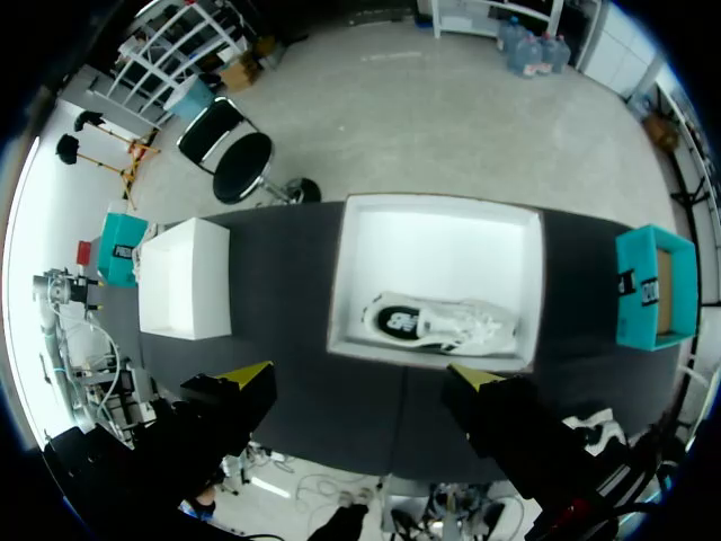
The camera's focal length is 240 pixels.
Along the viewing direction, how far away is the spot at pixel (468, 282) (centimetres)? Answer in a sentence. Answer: The depth of the spot at pixel (468, 282) is 45.0 cm.
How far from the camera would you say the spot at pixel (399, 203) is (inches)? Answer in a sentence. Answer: Along the camera's viewing axis, the spot at pixel (399, 203) is 17.0 in out.
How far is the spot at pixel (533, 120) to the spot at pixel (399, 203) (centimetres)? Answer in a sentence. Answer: The actual distance between the spot at pixel (533, 120) and the spot at pixel (399, 203) is close to 162.4 cm.
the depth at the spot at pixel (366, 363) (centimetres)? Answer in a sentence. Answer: Measured from the camera, the spot at pixel (366, 363) is 49.0 cm away.
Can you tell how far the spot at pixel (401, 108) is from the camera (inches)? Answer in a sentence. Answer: The camera is separated from the spot at pixel (401, 108) by 51.7 in.
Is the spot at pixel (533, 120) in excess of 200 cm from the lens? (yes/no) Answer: no
